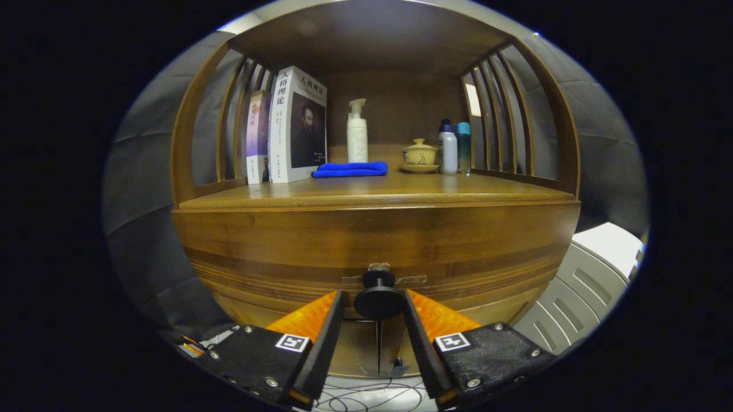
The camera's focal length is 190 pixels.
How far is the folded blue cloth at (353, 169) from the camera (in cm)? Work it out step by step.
Physical size ~ 13.5 cm
Edges: (314, 171), (387, 168)
Size in the image = sqrt((387 - 314)**2 + (171 - 168)**2) = 73 px
Distance = focal length * physical size / size in the image = 190 * 13.5 / 73 = 35.1 cm
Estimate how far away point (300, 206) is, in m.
0.146
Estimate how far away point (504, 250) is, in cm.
15.1
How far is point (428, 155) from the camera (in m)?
0.348
